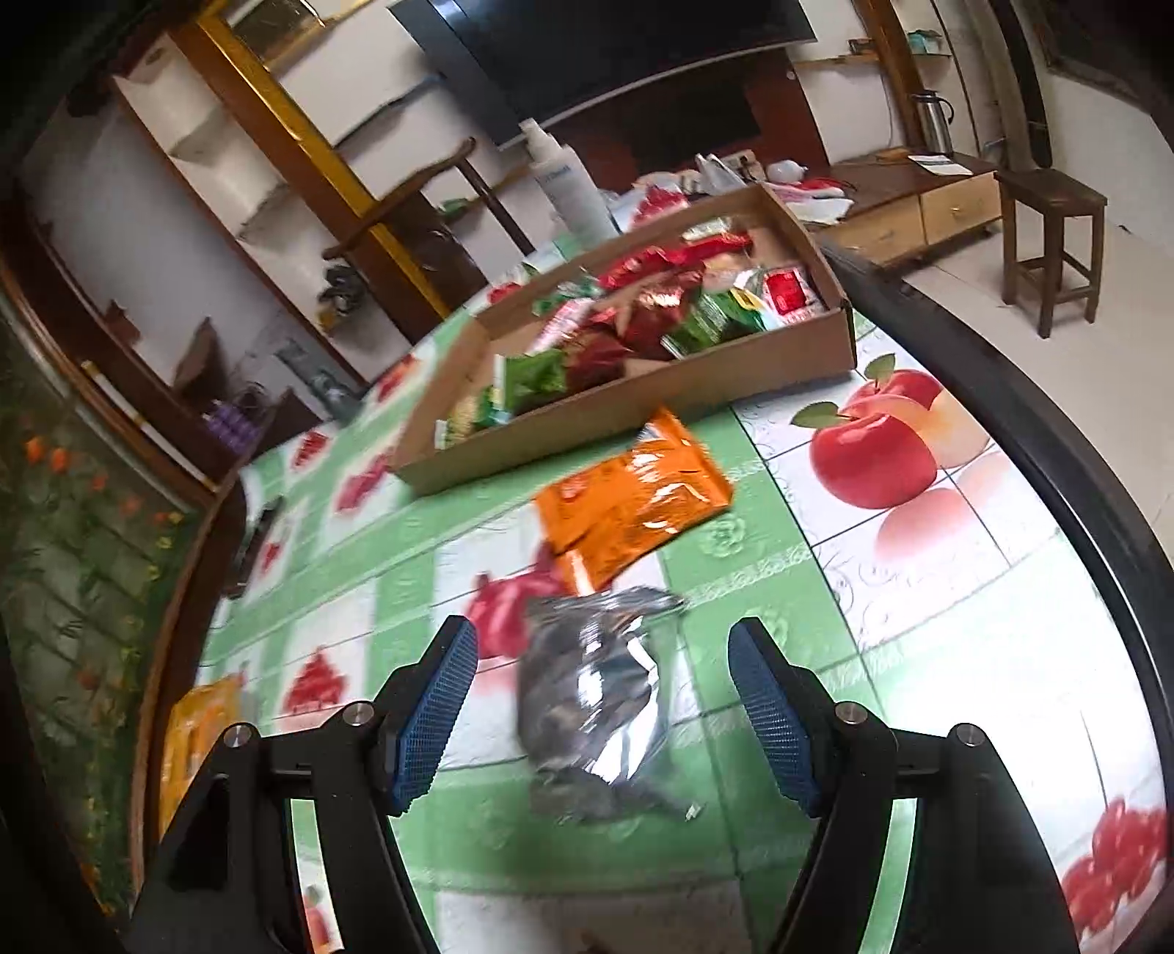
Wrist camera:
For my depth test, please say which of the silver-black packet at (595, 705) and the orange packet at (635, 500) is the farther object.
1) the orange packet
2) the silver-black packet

1

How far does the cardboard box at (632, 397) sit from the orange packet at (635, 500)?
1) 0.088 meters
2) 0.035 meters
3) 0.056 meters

3

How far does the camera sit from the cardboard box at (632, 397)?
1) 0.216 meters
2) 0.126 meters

1

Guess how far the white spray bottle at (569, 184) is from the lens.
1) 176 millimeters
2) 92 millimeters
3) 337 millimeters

3

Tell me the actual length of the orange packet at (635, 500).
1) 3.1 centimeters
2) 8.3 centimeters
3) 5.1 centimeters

2

